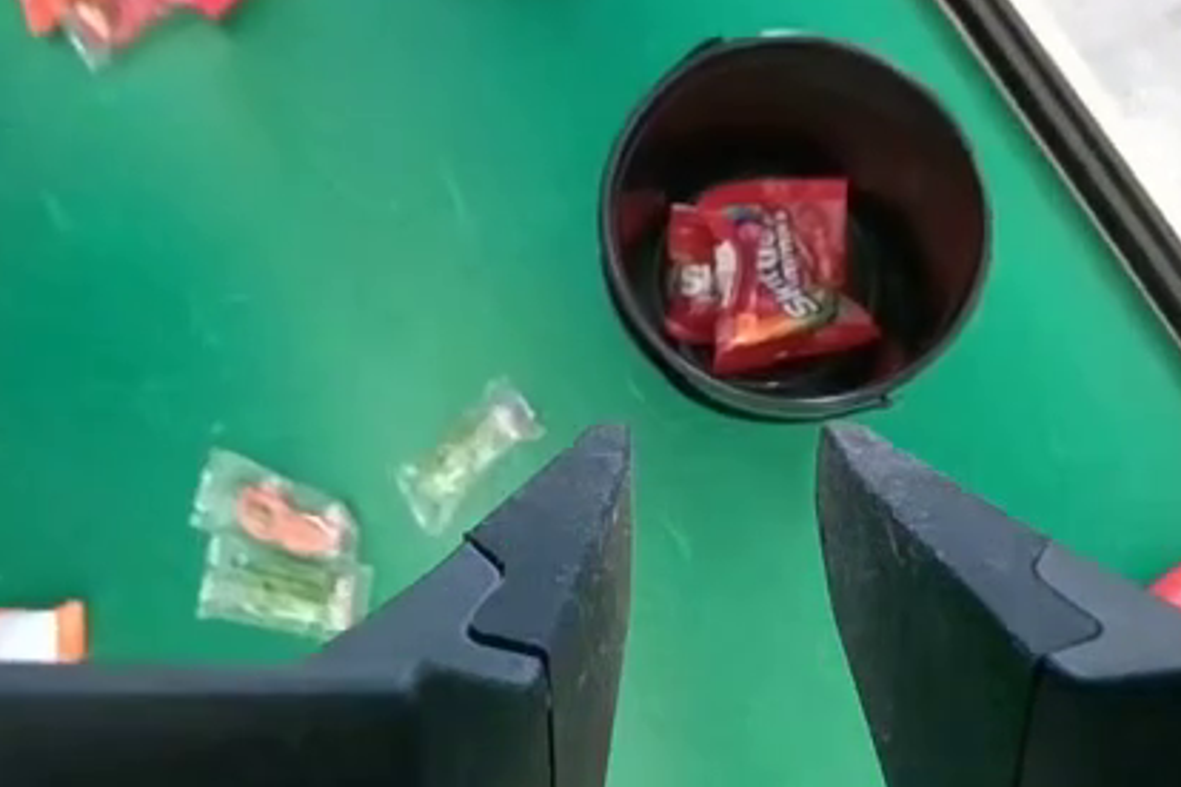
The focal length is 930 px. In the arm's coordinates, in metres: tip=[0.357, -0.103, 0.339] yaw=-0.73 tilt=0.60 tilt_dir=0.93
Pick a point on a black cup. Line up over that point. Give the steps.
Black cup: at (917, 175)
Going straight down, the gripper lands at: (724, 521)
Error right in the picture ≈ 0.082 m
Error up in the picture ≈ 0.142 m
Picture right, in the arm's axes = (cos(yaw), sin(yaw)) = (cos(-0.73), sin(-0.73)) = (0.745, -0.667)
Picture up, in the arm's axes = (-sin(yaw), cos(yaw)) = (0.667, 0.745)
Move = error right · picture right + error up · picture up = 0.082 · (0.745, -0.667) + 0.142 · (0.667, 0.745) = (0.156, 0.051) m
Goal = tip + move = (0.357, -0.103) + (0.156, 0.051) = (0.513, -0.052) m
Length of the move = √(0.156² + 0.051²) = 0.164 m
Lined up already (within 0.02 m)? 0.164 ≥ 0.02, so no
